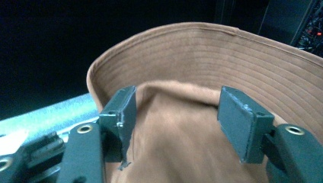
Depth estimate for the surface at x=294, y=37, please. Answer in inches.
44.4 inches
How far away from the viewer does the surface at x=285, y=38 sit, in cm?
116.3 centimetres
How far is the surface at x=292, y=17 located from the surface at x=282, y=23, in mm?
53 millimetres
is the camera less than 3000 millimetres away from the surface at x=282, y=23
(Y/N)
Y
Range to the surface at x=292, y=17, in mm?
1074 millimetres
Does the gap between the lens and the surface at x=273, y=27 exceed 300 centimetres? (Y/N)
N
